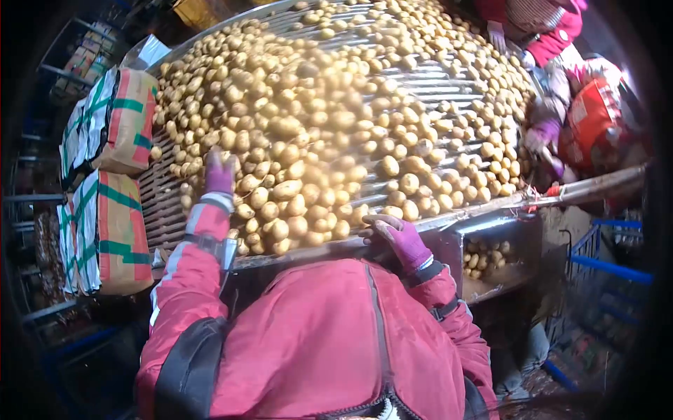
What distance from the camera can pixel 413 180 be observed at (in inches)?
21.14

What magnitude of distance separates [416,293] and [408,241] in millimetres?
95

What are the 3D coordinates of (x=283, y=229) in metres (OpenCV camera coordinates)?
(-0.114, 0.039, 0.509)

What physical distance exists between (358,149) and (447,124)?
288 mm

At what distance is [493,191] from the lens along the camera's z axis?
20.40 inches

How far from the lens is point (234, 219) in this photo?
24.27 inches

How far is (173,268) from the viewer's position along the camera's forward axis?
29.4 centimetres

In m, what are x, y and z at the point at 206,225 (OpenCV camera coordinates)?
(-0.243, 0.025, 0.370)

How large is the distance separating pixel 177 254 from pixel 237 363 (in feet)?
0.887

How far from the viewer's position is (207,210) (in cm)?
38.1

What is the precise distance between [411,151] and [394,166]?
0.221 ft

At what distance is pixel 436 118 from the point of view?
21.09 inches

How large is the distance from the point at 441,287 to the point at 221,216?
445 millimetres

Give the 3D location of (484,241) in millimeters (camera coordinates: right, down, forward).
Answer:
(588, 111, 670)

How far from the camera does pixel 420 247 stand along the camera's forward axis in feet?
1.197

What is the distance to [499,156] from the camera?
1.718ft

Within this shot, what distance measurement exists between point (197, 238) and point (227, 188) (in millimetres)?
144

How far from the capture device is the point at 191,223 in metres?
0.363
